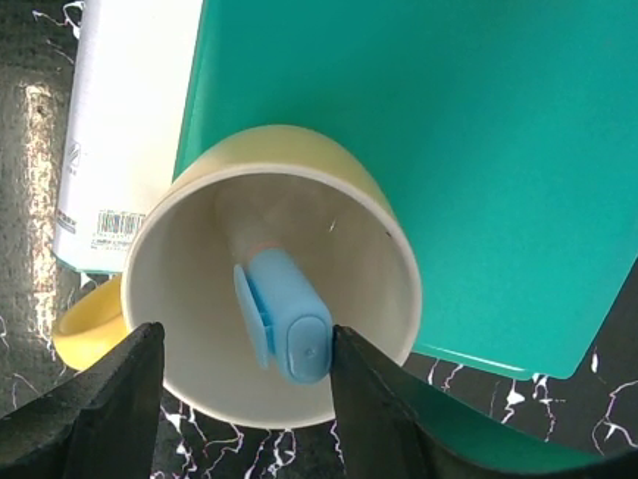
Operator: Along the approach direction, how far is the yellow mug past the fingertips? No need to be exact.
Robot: 3 inches
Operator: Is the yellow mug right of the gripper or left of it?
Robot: right
